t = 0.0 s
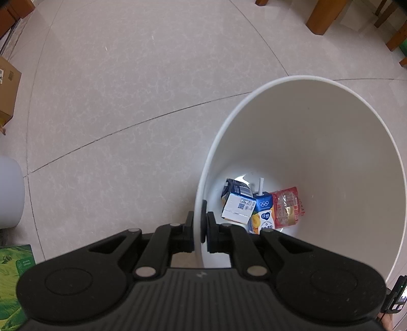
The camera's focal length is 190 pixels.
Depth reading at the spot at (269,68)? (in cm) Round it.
43 cm
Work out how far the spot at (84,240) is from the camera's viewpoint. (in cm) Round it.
35 cm
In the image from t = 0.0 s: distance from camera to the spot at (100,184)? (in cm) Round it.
37 cm
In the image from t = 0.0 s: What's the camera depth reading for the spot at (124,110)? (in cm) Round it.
40 cm
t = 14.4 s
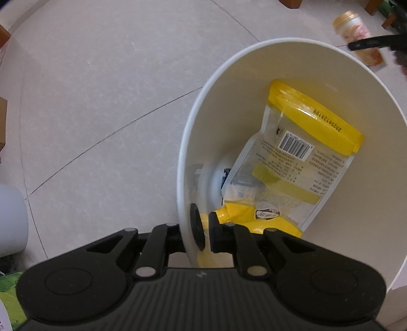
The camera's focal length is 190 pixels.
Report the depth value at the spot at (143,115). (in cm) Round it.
38 cm
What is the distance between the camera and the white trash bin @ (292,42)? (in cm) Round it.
10 cm
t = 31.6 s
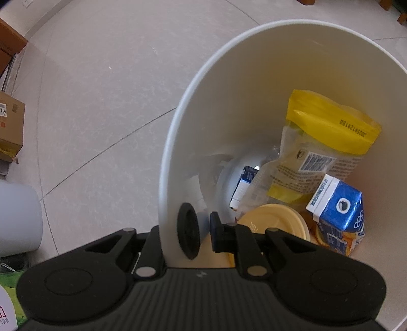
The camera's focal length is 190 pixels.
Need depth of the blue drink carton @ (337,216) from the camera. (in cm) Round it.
14 cm
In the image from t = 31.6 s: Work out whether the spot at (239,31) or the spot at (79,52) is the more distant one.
The spot at (79,52)
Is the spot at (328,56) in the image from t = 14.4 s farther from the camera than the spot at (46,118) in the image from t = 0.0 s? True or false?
False
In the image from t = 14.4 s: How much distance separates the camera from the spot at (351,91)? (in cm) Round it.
12 cm
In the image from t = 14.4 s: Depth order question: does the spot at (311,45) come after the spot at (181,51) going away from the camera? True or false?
False
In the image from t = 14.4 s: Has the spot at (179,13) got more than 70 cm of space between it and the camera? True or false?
False
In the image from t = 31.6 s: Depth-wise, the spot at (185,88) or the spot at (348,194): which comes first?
The spot at (348,194)
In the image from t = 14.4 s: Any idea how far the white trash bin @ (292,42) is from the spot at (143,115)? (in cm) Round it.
34 cm
